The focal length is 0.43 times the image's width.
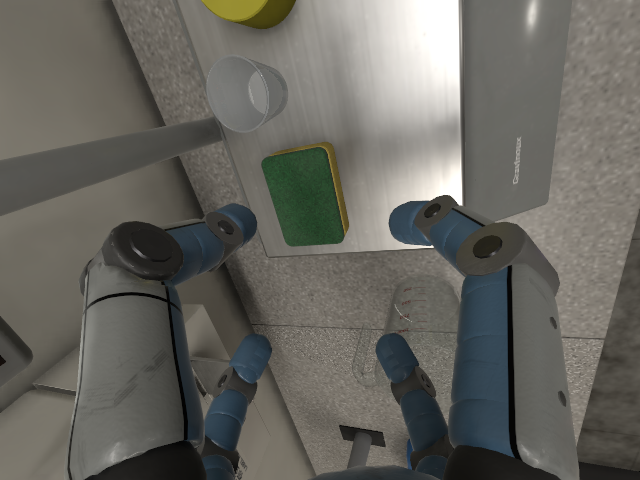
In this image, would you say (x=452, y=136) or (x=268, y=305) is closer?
(x=452, y=136)

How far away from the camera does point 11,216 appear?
280 millimetres

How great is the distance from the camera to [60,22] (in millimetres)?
329

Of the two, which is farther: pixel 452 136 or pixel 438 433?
pixel 452 136

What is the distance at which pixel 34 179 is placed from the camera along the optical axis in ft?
0.545

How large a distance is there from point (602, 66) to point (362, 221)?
0.874 ft

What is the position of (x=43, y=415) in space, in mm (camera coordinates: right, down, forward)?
(-233, 148, 244)

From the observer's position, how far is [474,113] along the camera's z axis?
24.8cm

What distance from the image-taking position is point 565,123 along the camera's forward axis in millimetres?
302

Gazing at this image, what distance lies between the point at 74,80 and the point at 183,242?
415 mm

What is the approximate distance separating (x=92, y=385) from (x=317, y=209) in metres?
0.242

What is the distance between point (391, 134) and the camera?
10.09 inches

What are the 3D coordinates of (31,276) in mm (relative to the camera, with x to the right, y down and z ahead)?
(-289, 37, 291)

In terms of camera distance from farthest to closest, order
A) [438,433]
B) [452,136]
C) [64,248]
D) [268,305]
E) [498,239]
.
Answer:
[268,305] → [64,248] → [452,136] → [438,433] → [498,239]

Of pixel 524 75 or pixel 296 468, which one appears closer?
pixel 524 75

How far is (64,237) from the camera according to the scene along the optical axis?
31.9 cm

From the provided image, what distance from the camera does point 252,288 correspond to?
0.553m

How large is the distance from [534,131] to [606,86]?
0.091m

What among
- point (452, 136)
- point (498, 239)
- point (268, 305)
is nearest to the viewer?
point (498, 239)

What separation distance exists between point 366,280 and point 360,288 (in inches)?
0.80

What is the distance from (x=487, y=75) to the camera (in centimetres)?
23.8

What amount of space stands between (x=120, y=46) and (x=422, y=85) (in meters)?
0.413

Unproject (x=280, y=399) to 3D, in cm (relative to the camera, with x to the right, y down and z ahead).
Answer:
(-9.9, 39.9, 72.5)
